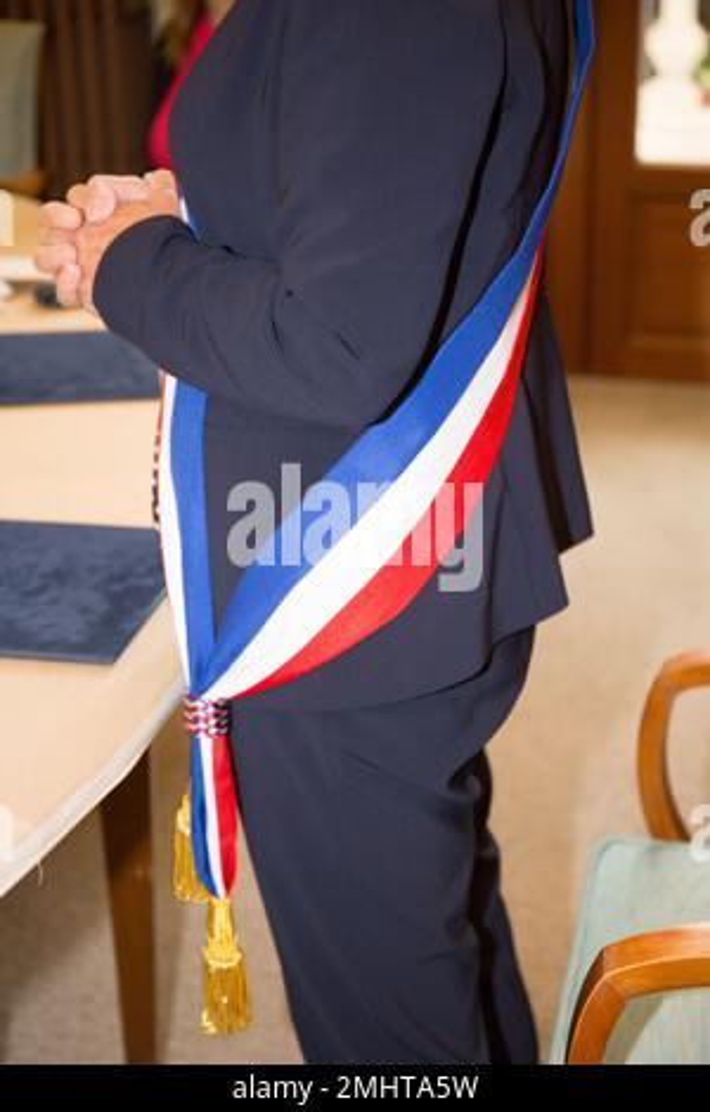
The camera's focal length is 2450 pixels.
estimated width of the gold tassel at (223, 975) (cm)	5
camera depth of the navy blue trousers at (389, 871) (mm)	2737
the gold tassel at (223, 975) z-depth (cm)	277
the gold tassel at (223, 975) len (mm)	150
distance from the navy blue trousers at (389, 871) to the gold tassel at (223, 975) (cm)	23
